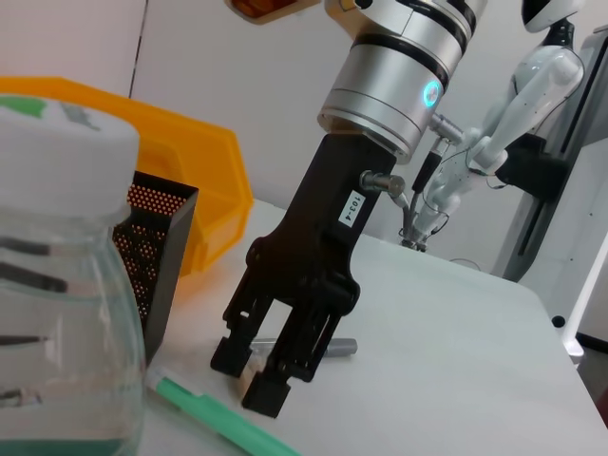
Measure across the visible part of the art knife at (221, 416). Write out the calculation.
Physical size ≈ 1.5 cm
Endpoints: (213, 430), (228, 407)
Size in the image = √((228 - 213)² + (430 - 407)²) = 27 px
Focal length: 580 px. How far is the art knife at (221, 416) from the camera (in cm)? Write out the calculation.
Distance from the camera = focal length × physical size / size in the image = 580 × 1.5 / 27 = 32.2 cm
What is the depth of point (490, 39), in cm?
228.0
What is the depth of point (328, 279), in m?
0.331
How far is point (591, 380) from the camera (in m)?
2.440
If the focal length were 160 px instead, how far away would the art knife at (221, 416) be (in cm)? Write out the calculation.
Distance from the camera = focal length × physical size / size in the image = 160 × 1.5 / 27 = 8.9 cm
